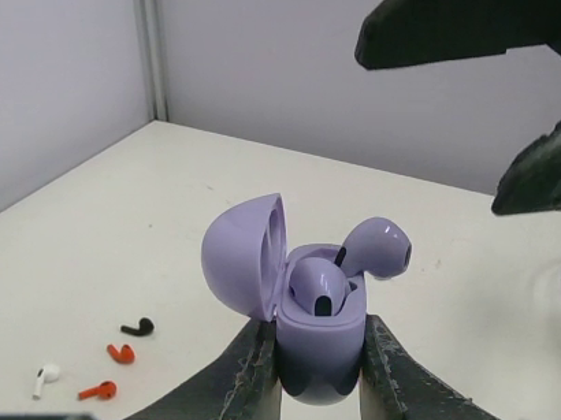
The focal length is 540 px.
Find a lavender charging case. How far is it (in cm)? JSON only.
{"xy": [245, 263], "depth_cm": 11.6}
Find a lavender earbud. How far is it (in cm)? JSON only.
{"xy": [376, 249], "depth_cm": 13.4}
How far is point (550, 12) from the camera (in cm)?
16.6
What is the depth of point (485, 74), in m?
0.744
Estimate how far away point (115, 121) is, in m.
0.863
